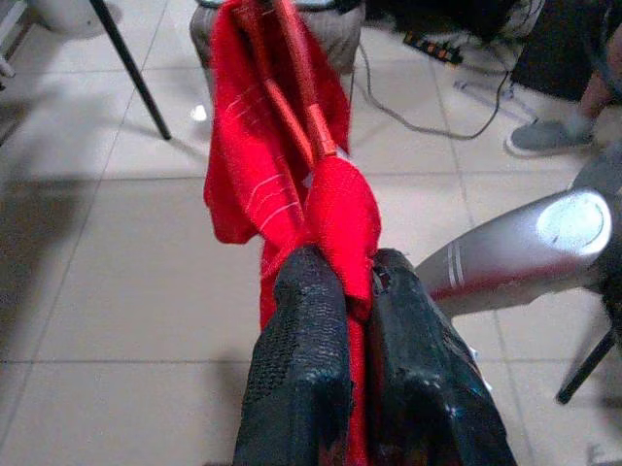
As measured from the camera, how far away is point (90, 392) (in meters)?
0.870

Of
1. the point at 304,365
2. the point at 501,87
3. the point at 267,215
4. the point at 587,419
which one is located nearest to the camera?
the point at 304,365

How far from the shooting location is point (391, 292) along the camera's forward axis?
0.230 ft

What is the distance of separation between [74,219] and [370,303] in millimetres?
1235

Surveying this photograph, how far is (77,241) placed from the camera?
3.492 ft

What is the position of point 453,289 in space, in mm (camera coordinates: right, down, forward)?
(152, 60, 422)

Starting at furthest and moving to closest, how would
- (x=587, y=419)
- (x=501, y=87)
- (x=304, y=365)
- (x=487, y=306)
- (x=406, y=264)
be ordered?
1. (x=501, y=87)
2. (x=587, y=419)
3. (x=487, y=306)
4. (x=406, y=264)
5. (x=304, y=365)

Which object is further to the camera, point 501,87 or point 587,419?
point 501,87

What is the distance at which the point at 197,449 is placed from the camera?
810 millimetres

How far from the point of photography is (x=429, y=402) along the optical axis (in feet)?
0.186

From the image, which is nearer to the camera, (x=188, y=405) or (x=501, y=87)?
(x=188, y=405)

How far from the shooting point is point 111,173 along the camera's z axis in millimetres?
1189

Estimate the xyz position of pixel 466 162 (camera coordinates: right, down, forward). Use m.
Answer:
(0.473, -0.219, 1.197)

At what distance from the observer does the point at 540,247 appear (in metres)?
0.337

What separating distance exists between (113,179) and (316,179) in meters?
1.251

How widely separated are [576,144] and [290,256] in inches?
56.21

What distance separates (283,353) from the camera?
0.199 feet

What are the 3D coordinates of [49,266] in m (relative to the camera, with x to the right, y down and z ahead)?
(-0.692, 0.085, 1.025)

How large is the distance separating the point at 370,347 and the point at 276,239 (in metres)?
0.075

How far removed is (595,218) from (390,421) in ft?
1.101

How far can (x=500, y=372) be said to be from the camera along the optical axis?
896 mm

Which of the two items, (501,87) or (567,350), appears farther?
(501,87)

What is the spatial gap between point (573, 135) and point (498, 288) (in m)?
1.103
